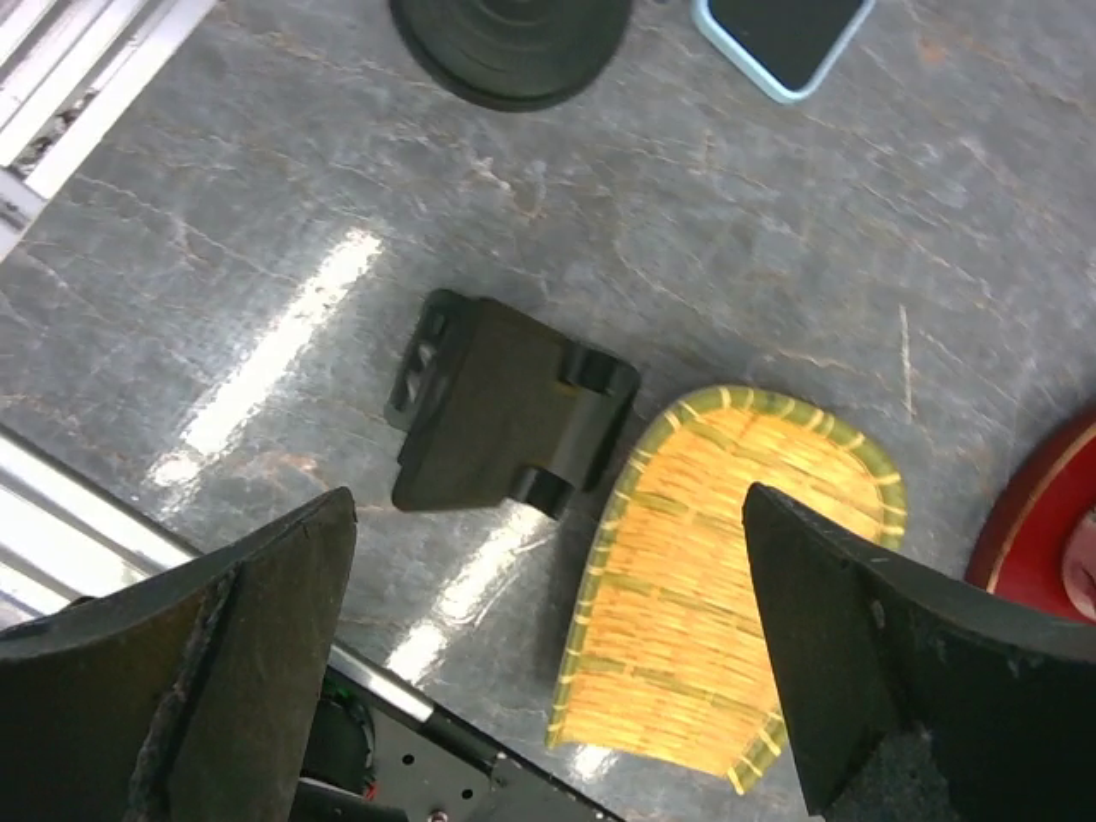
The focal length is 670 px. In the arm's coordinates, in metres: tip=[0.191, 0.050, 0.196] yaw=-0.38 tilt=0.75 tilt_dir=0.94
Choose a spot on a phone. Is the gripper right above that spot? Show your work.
Phone: pixel (785, 43)
Spot straight below the gripper: (500, 432)
Gap right in the picture ≈ 0.156 m
Gap up in the picture ≈ 0.168 m
Picture right, in the arm's axes = (cos(yaw), sin(yaw)) = (cos(-0.38), sin(-0.38)) = (0.929, -0.371)
Picture up, in the arm's axes = (-sin(yaw), cos(yaw)) = (0.371, 0.929)
Move = gap right · picture right + gap up · picture up = 0.156 · (0.929, -0.371) + 0.168 · (0.371, 0.929) = (0.207, 0.098) m
New position = tip + move = (0.191, 0.050) + (0.207, 0.098) = (0.398, 0.148) m
Distance to move = √(0.207² + 0.098²) = 0.229 m
Lined up (within 0.02 m)? 0.229 ≥ 0.02, so no
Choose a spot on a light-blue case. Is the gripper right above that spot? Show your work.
Light-blue case: pixel (732, 50)
Spot straight below the gripper: (500, 432)
Gap right in the picture ≈ 0.129 m
Gap up in the picture ≈ 0.163 m
Picture right, in the arm's axes = (cos(yaw), sin(yaw)) = (cos(-0.38), sin(-0.38)) = (0.929, -0.371)
Picture up, in the arm's axes = (-sin(yaw), cos(yaw)) = (0.371, 0.929)
Move = gap right · picture right + gap up · picture up = 0.129 · (0.929, -0.371) + 0.163 · (0.371, 0.929) = (0.180, 0.104) m
New position = tip + move = (0.191, 0.050) + (0.180, 0.104) = (0.371, 0.154) m
Distance to move = √(0.180² + 0.104²) = 0.208 m
Lined up (within 0.02 m)? 0.208 ≥ 0.02, so no
